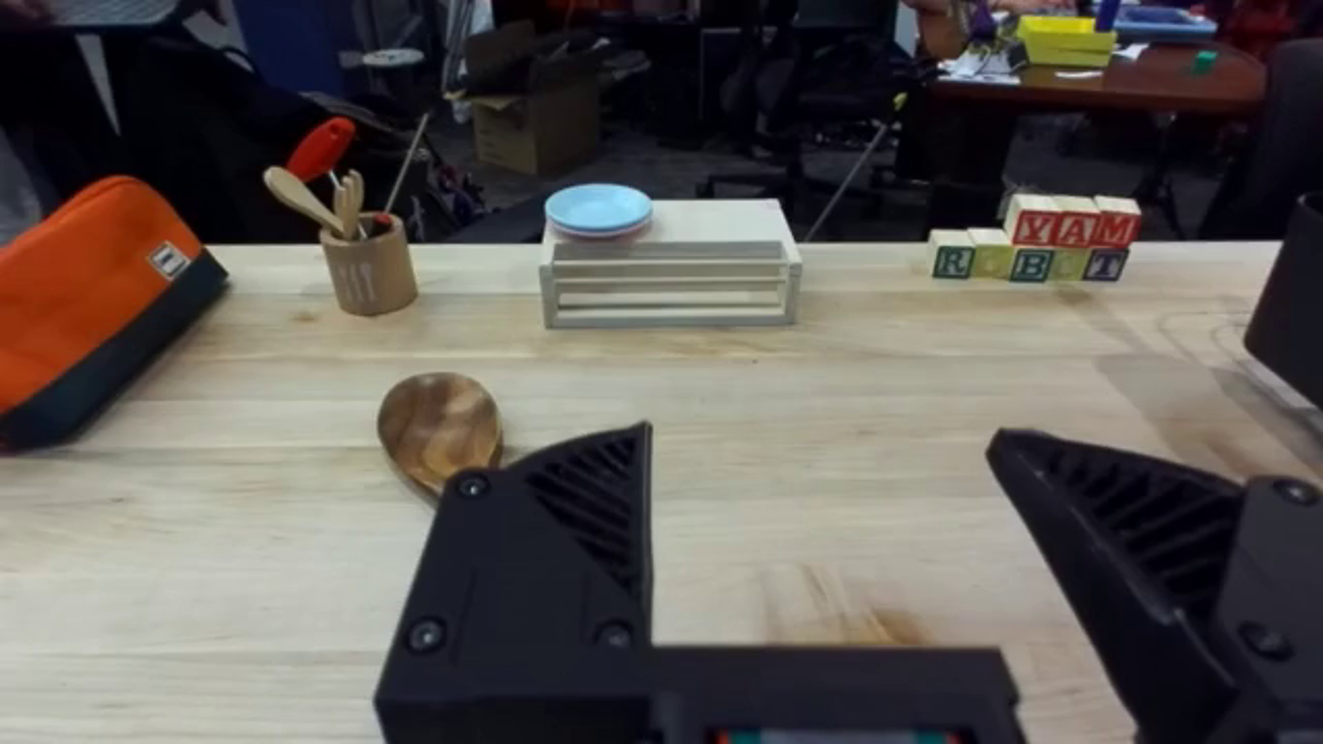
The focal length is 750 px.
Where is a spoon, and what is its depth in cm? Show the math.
Pixel: (439, 416)
Edges: (386, 454), (492, 401)
Apparent size = √((492 - 386)² + (454 - 401)²) = 119 px
Real size ≈ 6.6 cm
Distance = focal length × real size / apparent size = 750 × 6.6 / 119 = 41.6 cm
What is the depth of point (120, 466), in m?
0.430
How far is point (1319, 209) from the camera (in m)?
0.422
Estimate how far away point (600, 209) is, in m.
0.561
